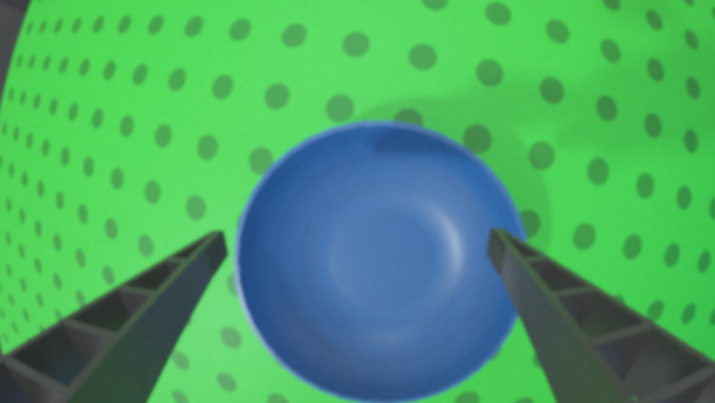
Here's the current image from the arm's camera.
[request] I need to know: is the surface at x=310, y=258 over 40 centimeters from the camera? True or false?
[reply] false
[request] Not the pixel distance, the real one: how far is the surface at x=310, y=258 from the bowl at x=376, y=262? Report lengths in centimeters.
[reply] roughly 4.5 centimeters
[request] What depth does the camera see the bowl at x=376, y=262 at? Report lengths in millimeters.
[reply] roughly 230 millimeters
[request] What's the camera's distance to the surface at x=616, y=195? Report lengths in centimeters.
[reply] roughly 20.6 centimeters
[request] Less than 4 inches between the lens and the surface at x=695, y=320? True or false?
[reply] false
